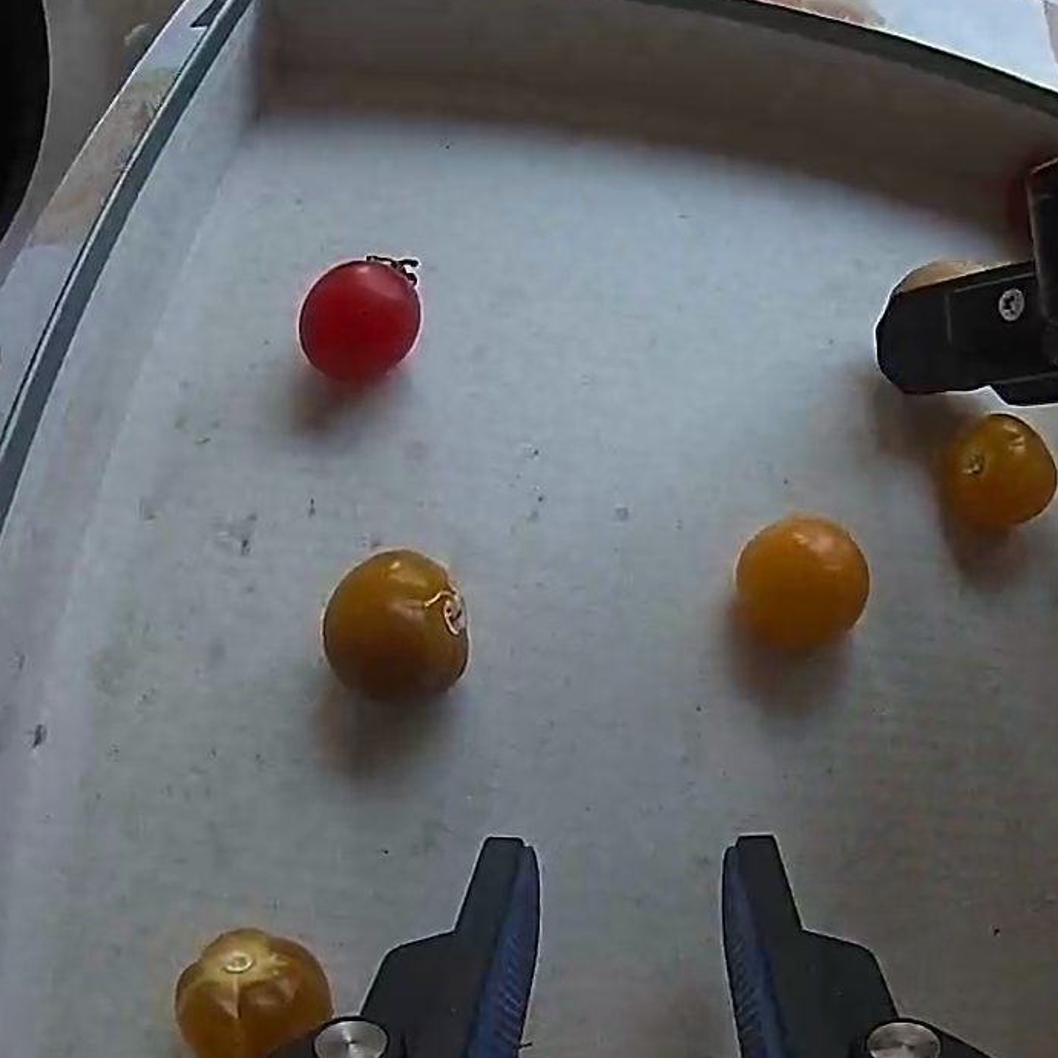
The red cherry tomato near (362, 310) is the target. Which way does the white tray near (661, 207) have to move in the image to reach it, right or left?
=> left
Considering only the image's vertical axis, to reach the dark yellow tomato near (396, 621), which way does the red cherry tomato near (362, 310) need to move?
=> down
Which side of the image would the dark yellow tomato near (396, 621) move toward on its way to the white tray near (661, 207), the left or the right?
=> right
Is the dark yellow tomato near (396, 621) too wide for gripper fingers that max out at 5 centimeters? (yes/no)
=> No.
The white tray near (661, 207) stays where it is. Does the dark yellow tomato near (396, 621) need to move up or down in the image to get there?
=> up
